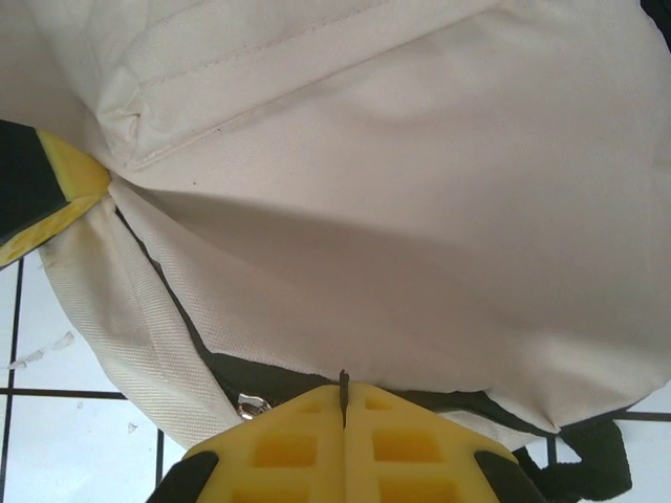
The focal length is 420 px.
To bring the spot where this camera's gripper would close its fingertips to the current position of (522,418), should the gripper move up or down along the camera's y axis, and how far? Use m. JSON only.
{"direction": "down", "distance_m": 0.031}

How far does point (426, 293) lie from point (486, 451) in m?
0.116

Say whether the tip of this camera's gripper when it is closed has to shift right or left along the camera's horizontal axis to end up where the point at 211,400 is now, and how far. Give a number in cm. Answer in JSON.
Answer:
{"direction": "left", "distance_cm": 5.1}

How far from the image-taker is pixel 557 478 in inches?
6.94

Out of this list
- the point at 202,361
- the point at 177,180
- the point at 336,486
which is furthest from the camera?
the point at 177,180

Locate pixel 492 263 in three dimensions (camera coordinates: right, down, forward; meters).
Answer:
(0.066, 0.003, 0.174)

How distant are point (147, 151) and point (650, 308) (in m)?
0.224

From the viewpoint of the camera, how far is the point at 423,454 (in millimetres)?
71

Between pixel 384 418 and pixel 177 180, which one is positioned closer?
pixel 384 418

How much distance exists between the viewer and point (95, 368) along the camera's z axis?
9.31 inches

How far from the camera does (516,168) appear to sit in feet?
0.564

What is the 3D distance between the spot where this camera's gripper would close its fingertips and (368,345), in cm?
7.6

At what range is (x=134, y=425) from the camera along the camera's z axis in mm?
228

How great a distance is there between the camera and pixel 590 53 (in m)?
0.169

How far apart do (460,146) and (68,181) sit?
0.561 feet

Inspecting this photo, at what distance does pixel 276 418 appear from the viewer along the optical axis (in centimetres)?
7.4

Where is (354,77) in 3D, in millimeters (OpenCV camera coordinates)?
(9, -78, 179)

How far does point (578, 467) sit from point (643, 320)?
0.226ft

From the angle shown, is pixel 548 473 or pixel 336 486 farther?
pixel 548 473

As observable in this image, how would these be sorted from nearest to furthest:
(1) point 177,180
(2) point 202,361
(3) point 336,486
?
1. (3) point 336,486
2. (2) point 202,361
3. (1) point 177,180

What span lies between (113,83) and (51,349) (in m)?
0.163

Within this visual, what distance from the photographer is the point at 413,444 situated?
0.233 feet

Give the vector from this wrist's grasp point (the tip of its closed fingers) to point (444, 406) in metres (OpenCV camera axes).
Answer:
(0.041, 0.025, 0.070)

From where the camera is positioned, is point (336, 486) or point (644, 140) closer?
point (336, 486)

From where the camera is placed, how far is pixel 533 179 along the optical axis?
0.171m

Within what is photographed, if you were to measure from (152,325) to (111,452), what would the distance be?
110 mm

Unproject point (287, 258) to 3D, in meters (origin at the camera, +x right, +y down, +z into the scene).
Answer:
(-0.021, 0.001, 0.182)
